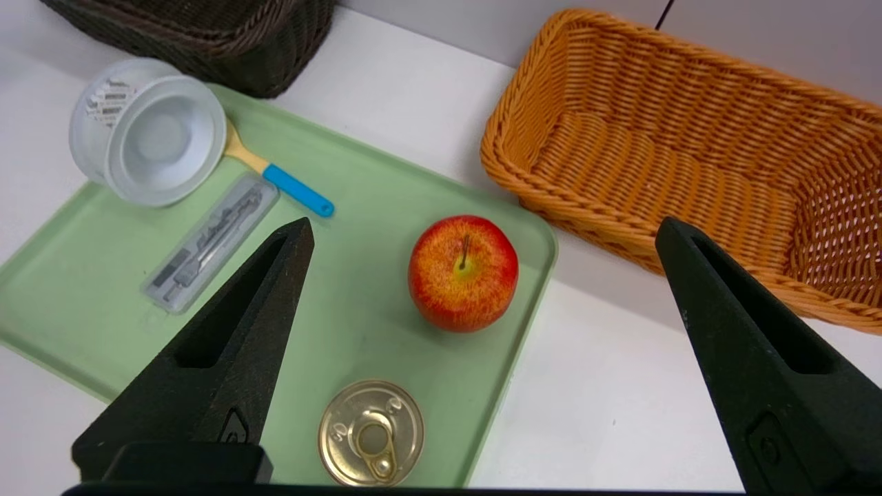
the apple width (real) = 7.3 cm
real distance the apple at <464, 257> to the tin at <372, 426> = 12.1 cm
the tray at <80, 322> vs the tin closest = the tin
